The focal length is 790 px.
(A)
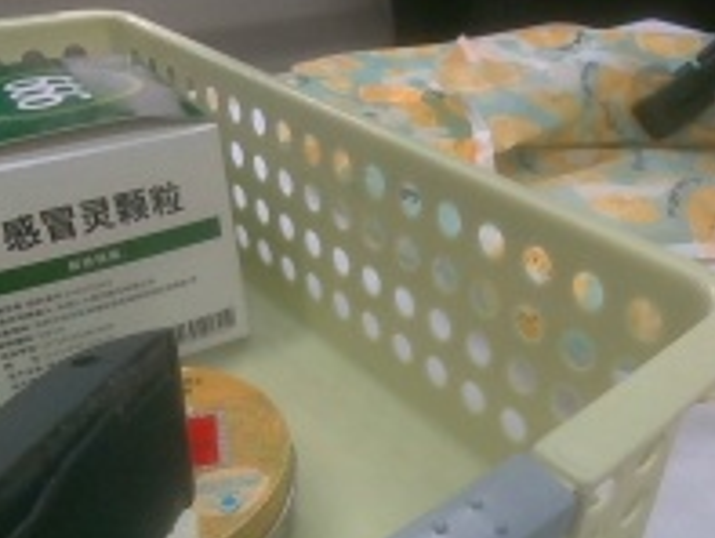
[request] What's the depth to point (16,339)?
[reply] It's about 23.1 cm away.
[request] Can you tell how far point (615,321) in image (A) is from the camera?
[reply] Estimated at 16.3 cm.
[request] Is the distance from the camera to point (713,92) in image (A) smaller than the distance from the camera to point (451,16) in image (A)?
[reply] Yes
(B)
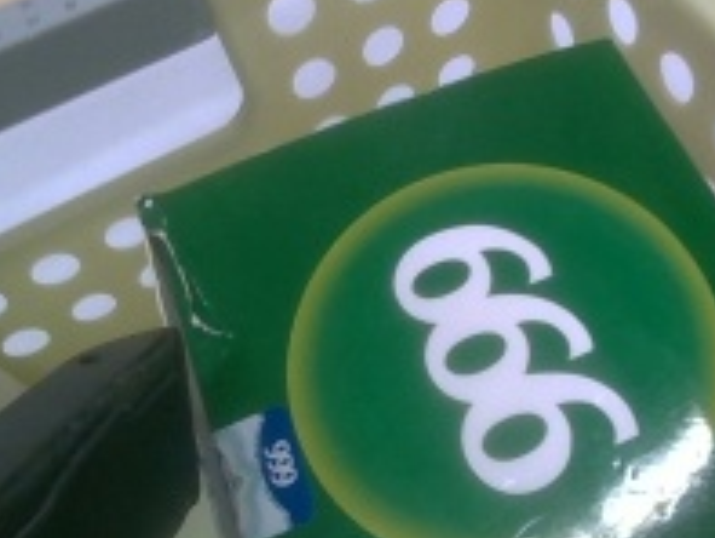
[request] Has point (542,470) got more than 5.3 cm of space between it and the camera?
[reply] Yes
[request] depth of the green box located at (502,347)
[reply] 9.3 cm, roughly.
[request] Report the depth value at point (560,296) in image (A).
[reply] About 17.4 cm from the camera.
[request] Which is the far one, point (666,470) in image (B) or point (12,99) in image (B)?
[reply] Point (12,99) in image (B) sits farther back.
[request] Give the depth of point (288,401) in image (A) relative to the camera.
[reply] Depth: 24.3 cm.
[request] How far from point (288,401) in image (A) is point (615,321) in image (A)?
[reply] Straight line: 11.4 cm.
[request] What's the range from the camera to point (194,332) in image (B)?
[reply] Looks like 10.5 cm.
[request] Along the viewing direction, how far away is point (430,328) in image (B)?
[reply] About 9.7 cm from the camera.
